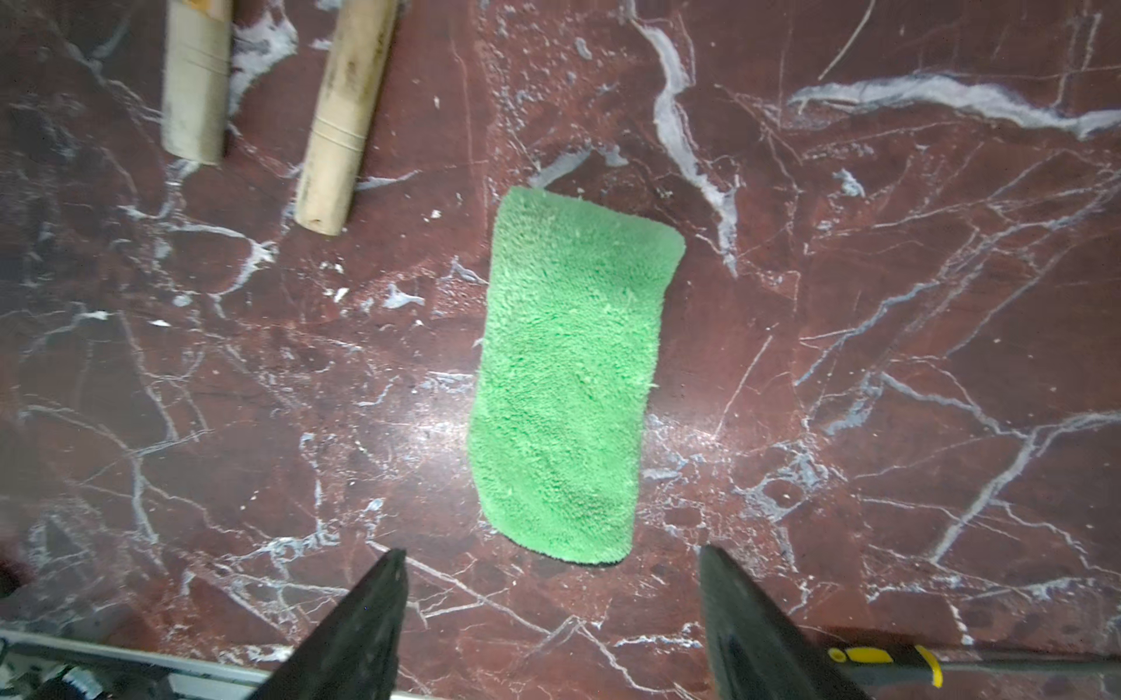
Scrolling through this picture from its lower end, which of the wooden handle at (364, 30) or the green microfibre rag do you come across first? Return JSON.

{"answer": "the green microfibre rag"}

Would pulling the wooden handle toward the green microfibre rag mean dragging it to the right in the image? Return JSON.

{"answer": "yes"}

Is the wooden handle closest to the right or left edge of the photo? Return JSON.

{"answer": "left"}

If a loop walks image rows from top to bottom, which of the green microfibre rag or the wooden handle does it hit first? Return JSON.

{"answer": "the wooden handle"}

